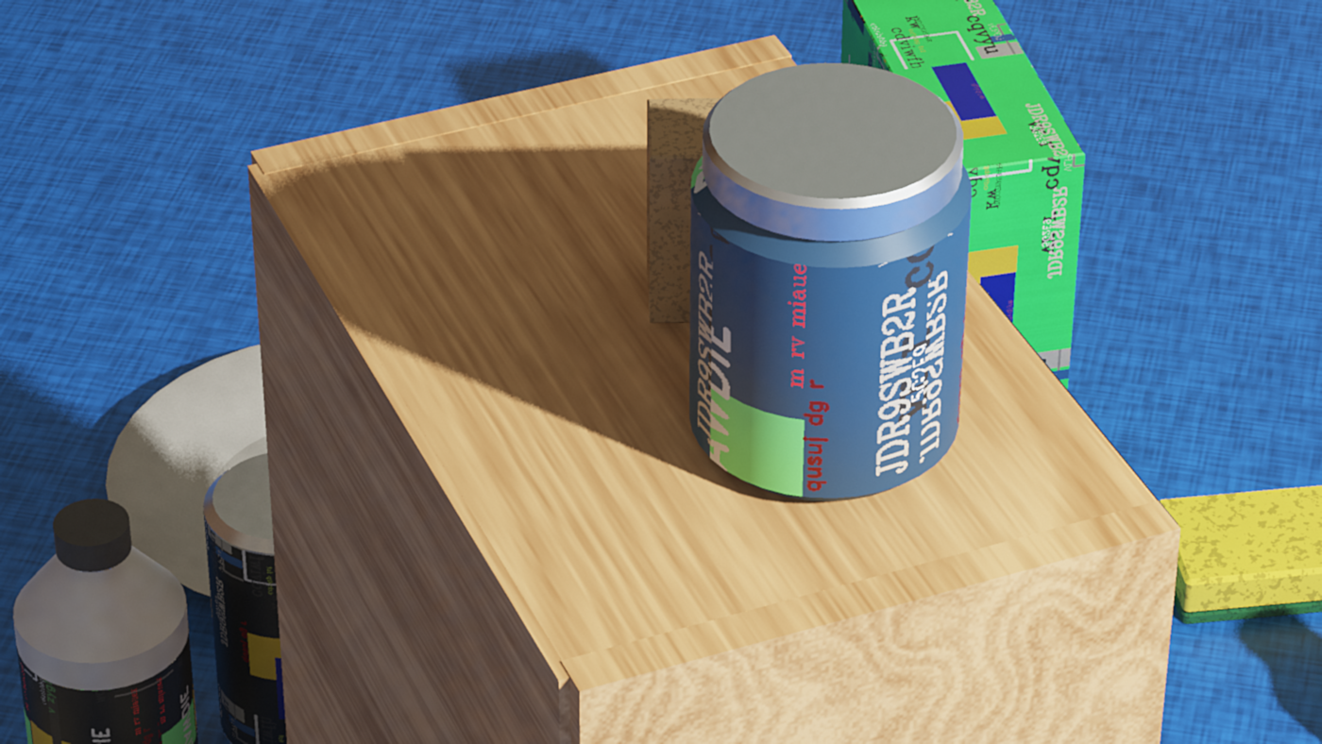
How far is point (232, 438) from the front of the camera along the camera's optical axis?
1.911 m

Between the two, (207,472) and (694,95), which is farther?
(207,472)

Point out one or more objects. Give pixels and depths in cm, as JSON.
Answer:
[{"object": "bottle", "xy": [104, 638], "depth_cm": 164.3}]

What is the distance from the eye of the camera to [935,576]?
1214 millimetres

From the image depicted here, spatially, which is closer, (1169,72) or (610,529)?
(610,529)

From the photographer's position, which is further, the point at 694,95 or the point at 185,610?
the point at 185,610

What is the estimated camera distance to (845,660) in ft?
3.963

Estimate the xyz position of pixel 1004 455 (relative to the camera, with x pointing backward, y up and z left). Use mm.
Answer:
(-1261, -25, -104)

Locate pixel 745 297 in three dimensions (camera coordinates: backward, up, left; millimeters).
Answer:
(-1202, 21, -24)

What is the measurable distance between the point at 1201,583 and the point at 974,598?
60.5 centimetres

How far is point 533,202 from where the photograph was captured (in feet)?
4.491

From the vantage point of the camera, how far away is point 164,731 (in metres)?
1.678

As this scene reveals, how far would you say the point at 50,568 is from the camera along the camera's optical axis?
1.655m

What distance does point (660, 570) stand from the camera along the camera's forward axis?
121.7 cm

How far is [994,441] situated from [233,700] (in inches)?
21.65

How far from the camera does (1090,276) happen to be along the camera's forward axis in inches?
79.78

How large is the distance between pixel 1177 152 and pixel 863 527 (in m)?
0.917

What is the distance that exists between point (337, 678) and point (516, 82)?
30.41 inches
